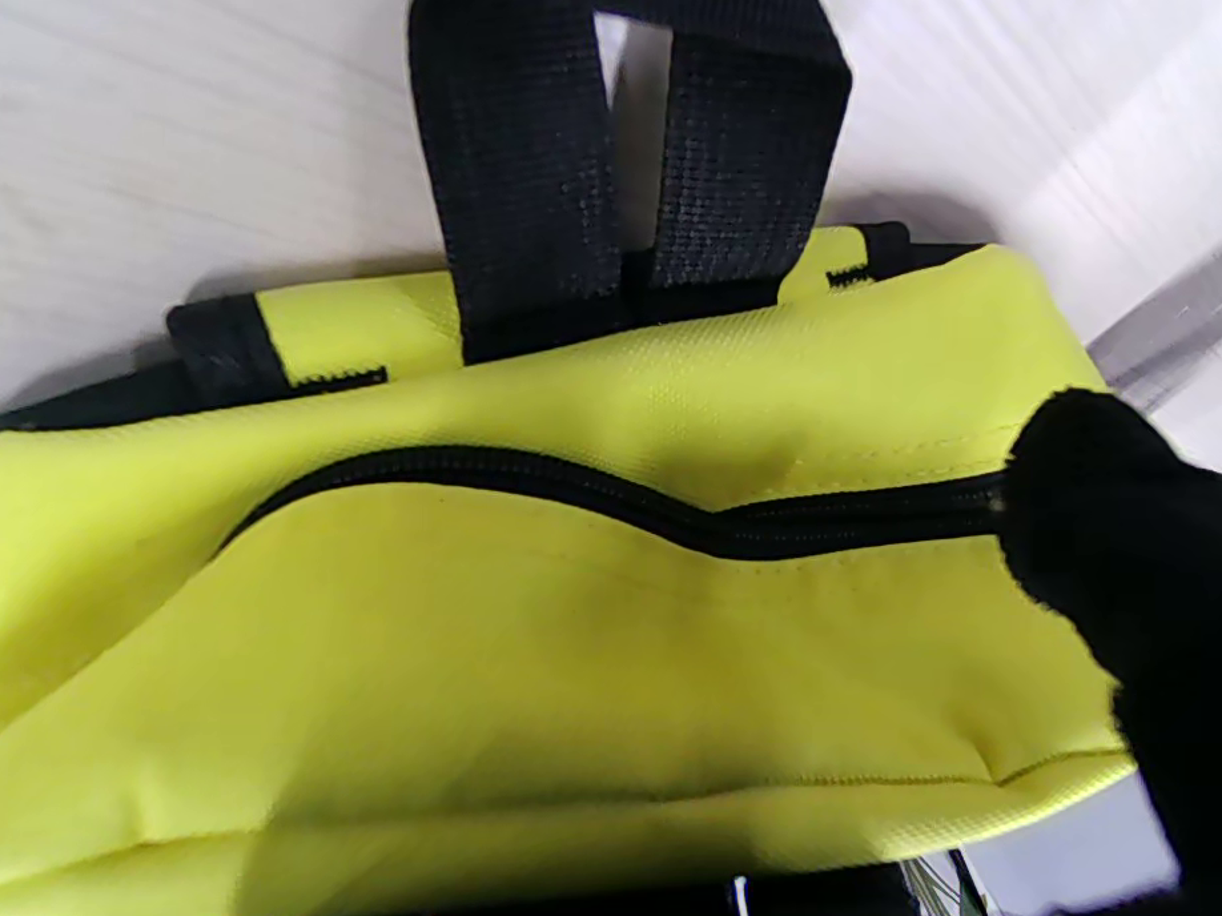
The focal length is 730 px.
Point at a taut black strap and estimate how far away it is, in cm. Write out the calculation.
Pixel: (510, 100)
Edge pixels: (431, 173), (848, 91)
Apparent size = √((848 - 431)² + (173 - 91)²) = 425 px
Real size ≈ 5.6 cm
Depth = focal length · real size / apparent size = 730 · 5.6 / 425 = 9.6 cm
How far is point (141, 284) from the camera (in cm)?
10.0
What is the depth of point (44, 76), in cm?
7.6
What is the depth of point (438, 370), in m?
0.11
